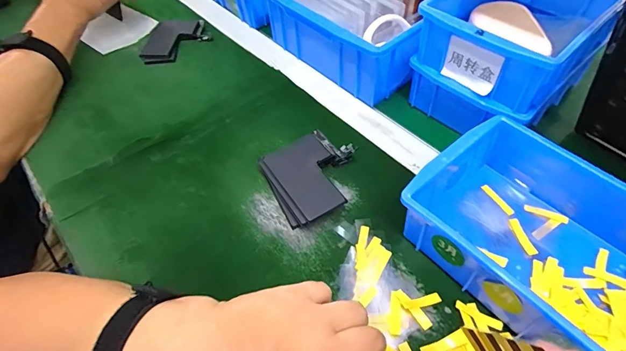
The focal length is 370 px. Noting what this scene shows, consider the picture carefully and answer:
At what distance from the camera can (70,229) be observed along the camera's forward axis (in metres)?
0.35

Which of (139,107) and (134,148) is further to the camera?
(139,107)

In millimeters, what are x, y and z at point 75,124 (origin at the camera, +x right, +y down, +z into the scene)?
(-286, -61, 448)

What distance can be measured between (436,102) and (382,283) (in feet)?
0.71

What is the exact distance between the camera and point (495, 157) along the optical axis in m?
0.36

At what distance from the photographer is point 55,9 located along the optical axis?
0.48 metres

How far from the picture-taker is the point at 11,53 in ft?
1.39

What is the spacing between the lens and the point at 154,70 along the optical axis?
0.51 meters

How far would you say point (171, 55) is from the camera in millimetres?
518

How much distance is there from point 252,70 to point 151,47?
162mm

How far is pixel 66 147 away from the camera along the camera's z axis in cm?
42.6

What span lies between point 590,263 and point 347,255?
0.19 meters

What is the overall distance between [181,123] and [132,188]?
0.10 metres

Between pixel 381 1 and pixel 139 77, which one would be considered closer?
pixel 381 1

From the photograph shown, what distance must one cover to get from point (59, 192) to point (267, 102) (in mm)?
238

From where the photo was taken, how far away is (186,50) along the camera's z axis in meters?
0.53

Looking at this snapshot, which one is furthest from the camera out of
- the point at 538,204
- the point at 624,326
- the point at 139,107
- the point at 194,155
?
the point at 139,107

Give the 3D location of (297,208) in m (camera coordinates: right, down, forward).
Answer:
(-0.014, 0.030, 0.339)

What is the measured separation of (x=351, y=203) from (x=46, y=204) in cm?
30.5

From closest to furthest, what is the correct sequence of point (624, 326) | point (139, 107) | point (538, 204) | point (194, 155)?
point (624, 326) → point (538, 204) → point (194, 155) → point (139, 107)

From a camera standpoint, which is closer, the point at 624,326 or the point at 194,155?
the point at 624,326

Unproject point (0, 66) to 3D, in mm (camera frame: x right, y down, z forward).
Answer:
(-345, -120, 410)

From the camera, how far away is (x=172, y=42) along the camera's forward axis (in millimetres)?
526
